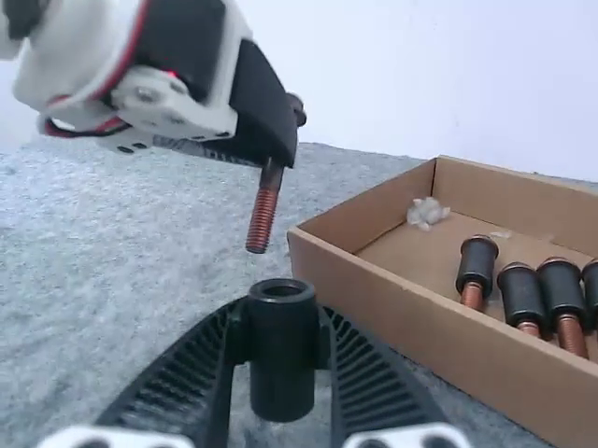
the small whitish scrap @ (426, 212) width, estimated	0.021m.
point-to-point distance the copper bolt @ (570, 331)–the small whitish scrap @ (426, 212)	0.122m.
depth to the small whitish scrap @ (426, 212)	0.287m.
